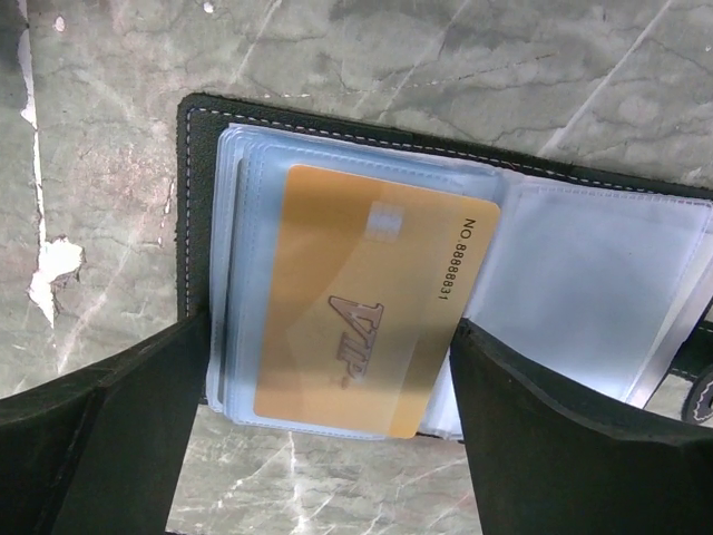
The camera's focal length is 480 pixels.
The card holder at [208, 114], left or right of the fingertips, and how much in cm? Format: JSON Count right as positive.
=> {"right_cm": -3}
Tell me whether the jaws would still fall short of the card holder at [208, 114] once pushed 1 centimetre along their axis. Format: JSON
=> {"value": true}
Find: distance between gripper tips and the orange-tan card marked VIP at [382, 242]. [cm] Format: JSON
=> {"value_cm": 4}
